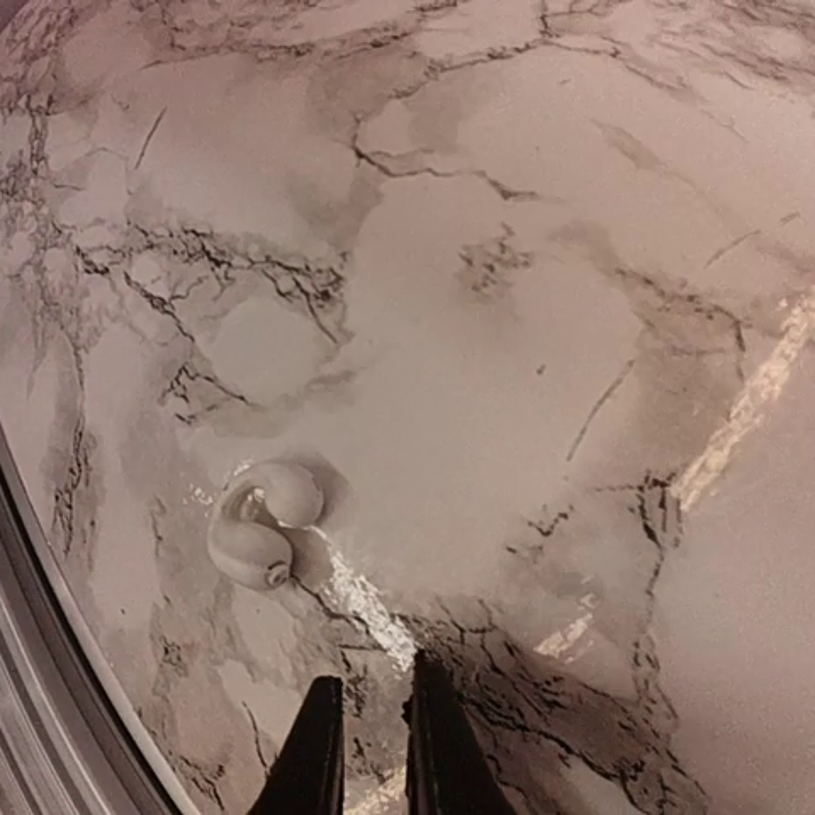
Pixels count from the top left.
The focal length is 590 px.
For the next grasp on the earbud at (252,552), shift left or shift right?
I'd say left.
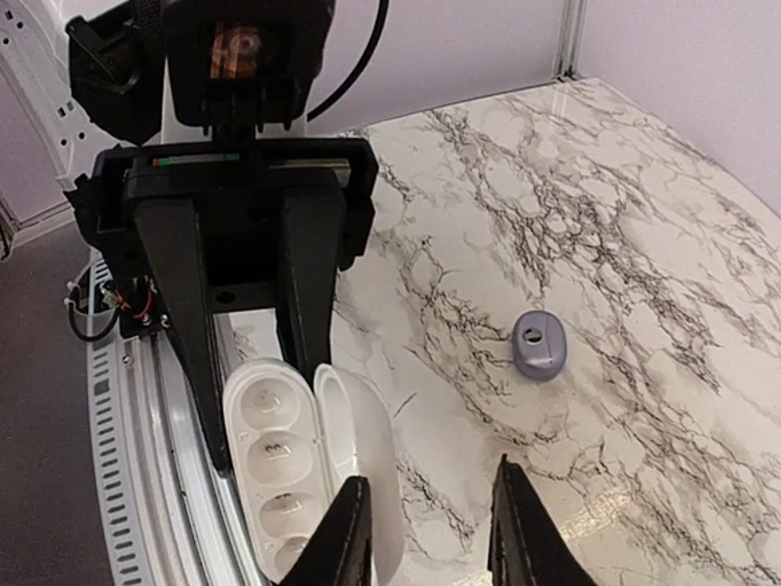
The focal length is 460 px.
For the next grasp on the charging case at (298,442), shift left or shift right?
I'd say left.
